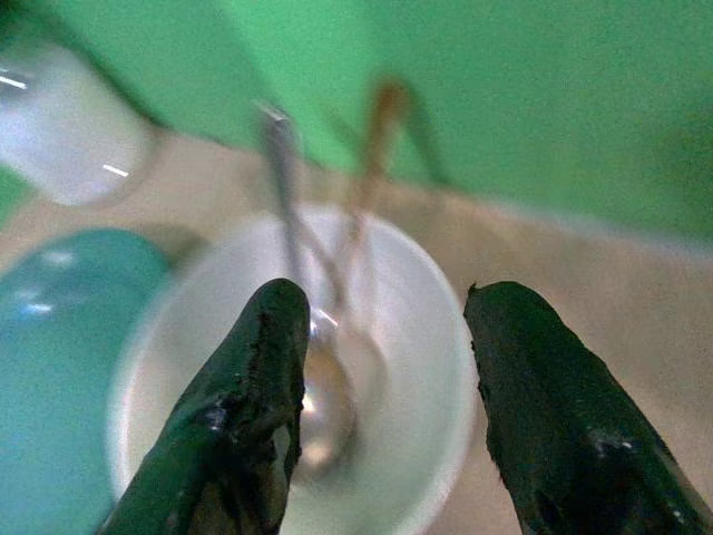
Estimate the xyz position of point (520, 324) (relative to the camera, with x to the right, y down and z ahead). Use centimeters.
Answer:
(2.8, 1.1, 7.7)

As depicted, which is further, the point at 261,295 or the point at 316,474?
the point at 316,474

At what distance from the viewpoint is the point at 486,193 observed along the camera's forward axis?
9.63 inches

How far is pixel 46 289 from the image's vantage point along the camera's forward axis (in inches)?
13.92

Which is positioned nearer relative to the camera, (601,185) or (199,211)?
(601,185)

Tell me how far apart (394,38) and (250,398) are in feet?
0.531

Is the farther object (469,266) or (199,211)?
(199,211)

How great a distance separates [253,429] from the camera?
0.204ft

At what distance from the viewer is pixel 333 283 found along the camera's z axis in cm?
22.6

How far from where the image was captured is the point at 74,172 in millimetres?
376

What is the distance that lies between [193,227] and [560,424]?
33.8 centimetres

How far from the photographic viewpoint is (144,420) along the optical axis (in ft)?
0.674

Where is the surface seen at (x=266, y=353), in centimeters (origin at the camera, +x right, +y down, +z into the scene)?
(-1.4, 1.4, 7.2)

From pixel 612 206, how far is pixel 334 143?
0.151 metres

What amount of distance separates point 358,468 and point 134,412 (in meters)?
0.105

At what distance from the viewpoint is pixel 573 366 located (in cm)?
6.7

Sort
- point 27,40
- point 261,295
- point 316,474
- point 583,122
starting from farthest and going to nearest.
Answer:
point 27,40, point 316,474, point 583,122, point 261,295

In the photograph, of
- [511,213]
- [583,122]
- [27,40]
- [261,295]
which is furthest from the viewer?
[27,40]

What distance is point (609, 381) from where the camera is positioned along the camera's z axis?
65 mm

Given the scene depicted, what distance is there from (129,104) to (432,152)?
30.9 cm

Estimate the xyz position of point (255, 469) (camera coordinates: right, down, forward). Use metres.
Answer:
(-0.014, 0.029, 0.063)

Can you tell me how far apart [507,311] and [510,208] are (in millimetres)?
179

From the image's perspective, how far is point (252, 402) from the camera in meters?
0.063
